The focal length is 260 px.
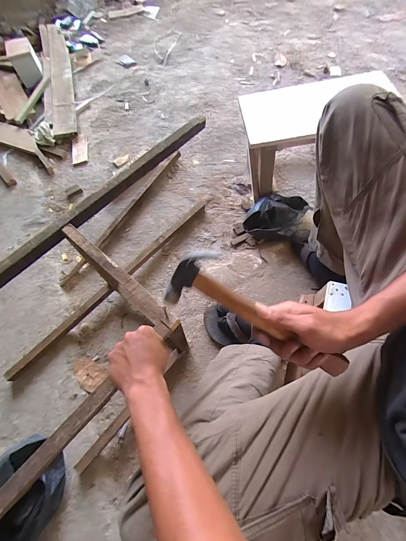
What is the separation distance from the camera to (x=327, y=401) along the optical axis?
0.355 m

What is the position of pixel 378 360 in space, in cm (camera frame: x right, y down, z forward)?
(24.0, 12.3, 35.0)

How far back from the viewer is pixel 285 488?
0.320m

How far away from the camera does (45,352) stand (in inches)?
28.05

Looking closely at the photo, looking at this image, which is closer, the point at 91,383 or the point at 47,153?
the point at 91,383

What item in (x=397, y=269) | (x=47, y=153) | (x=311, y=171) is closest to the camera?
(x=397, y=269)

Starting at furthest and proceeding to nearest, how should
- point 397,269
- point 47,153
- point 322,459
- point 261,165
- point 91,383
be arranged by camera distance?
point 47,153, point 261,165, point 91,383, point 397,269, point 322,459

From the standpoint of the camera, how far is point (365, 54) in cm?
122.1

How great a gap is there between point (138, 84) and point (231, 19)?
0.700 m

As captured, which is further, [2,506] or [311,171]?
[311,171]

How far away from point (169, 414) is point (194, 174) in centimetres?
87.8

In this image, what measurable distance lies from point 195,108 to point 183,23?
2.308 ft

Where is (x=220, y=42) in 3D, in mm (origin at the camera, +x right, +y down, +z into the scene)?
(89, -1177, 1322)

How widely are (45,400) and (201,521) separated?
2.017 feet

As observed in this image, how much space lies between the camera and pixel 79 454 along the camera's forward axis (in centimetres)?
60.7

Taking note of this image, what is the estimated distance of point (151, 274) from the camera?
32.40 inches

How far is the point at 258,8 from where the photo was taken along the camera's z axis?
1.433 m

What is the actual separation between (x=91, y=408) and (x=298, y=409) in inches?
11.70

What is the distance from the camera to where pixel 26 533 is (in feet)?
1.679

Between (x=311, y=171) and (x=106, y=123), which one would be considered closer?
(x=311, y=171)

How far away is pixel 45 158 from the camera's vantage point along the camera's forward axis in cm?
107.5

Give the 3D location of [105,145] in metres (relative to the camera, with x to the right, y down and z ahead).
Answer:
(-0.418, -0.538, 1.100)

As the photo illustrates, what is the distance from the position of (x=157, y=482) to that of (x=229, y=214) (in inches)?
31.44
